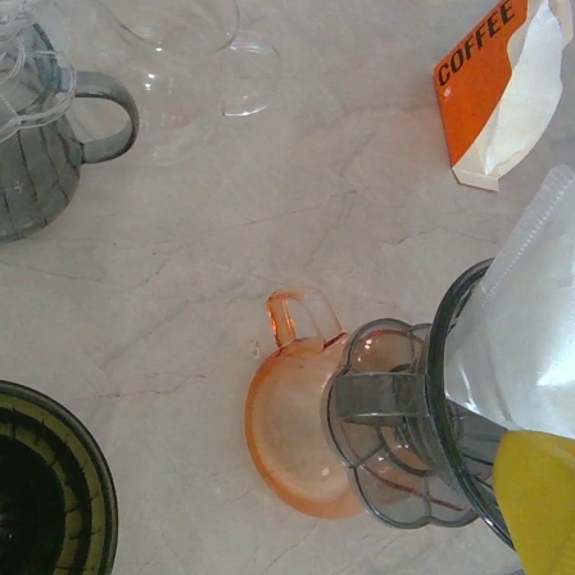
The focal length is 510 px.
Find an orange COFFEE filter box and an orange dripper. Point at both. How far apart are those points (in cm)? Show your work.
Orange COFFEE filter box: pixel (489, 81), depth ≈ 41.4 cm
Orange dripper: pixel (297, 428), depth ≈ 30.6 cm
Difference across the image ≈ 30.6 cm
Depth difference = 41.4 − 30.6 = 10.8 cm
Straight-line distance = √(difference across the image² + depth difference²) = √(30.6² + 10.8²) = 32.4 cm
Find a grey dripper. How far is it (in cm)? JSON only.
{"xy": [412, 435], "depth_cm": 17.8}
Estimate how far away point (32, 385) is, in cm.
26.4
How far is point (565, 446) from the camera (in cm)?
8.2
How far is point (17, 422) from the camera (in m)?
0.185
